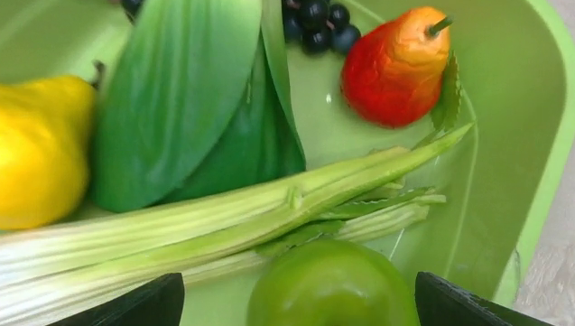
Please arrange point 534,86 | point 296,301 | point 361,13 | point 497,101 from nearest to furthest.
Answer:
point 296,301
point 534,86
point 497,101
point 361,13

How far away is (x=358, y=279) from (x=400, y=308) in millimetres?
21

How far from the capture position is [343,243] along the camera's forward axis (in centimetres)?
17.9

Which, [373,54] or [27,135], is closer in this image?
[27,135]

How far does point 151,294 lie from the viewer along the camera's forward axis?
113 millimetres

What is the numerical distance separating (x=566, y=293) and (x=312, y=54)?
22.0cm

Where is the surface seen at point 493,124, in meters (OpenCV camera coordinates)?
(0.118, -0.022, 0.221)

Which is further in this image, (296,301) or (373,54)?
(373,54)

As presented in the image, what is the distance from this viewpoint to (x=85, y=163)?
0.200m

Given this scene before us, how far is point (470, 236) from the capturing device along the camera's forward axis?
192 millimetres

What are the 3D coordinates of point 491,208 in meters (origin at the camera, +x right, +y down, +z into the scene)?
(0.101, 0.022, 0.187)

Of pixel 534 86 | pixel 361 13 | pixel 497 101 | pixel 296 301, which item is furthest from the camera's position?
pixel 361 13

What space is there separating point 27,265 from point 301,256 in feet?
0.424

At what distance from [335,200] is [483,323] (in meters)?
0.119

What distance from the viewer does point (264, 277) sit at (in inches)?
7.12

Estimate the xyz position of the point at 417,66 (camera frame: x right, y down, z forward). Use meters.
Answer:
(0.063, -0.047, 0.189)

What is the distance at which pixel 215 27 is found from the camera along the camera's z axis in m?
0.176

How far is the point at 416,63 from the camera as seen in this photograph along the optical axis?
188 millimetres

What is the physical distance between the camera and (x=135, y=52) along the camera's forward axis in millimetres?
189

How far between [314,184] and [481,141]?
0.104 m

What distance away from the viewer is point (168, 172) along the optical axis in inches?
7.61

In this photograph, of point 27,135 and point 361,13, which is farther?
point 361,13

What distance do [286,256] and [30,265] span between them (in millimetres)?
121
